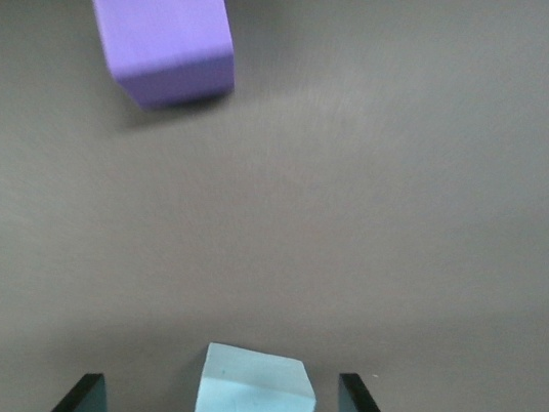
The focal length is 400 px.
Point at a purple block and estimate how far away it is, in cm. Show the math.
Location: (168, 48)
Edges: (104, 53), (233, 53)
Span in the image = 233 - 104 = 129 px
Actual span ≈ 6.3 cm
Distance from the camera = focal length × actual span / span in the image = 400 × 6.3 / 129 = 19.5 cm
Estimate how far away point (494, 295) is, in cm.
26.3
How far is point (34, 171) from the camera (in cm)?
25.3
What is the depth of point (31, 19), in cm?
24.6
